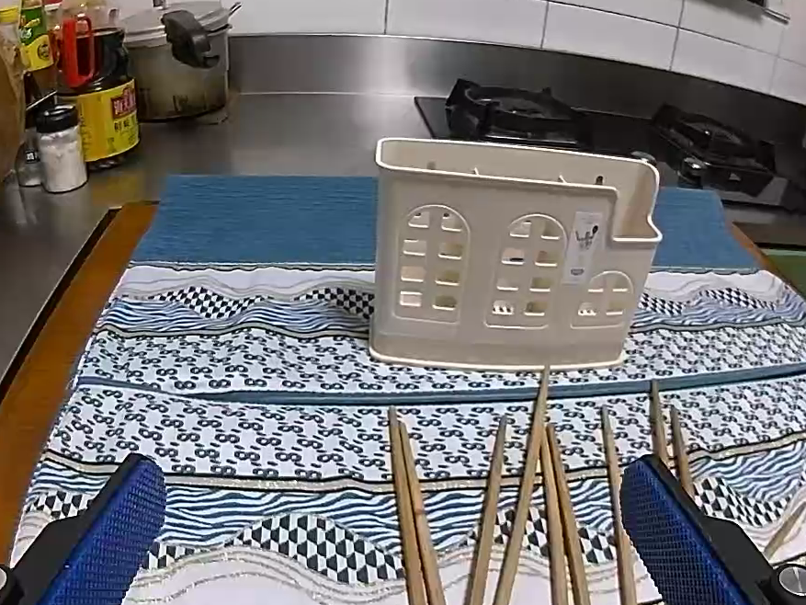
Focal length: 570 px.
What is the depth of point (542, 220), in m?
0.333
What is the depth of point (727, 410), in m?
0.370
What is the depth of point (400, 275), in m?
0.362
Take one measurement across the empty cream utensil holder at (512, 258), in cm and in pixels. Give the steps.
True span: about 15.9 cm
Edge pixels: (503, 371), (521, 145)
Apparent span = sqrt((521 - 503)^2 + (371 - 145)^2) = 227 px
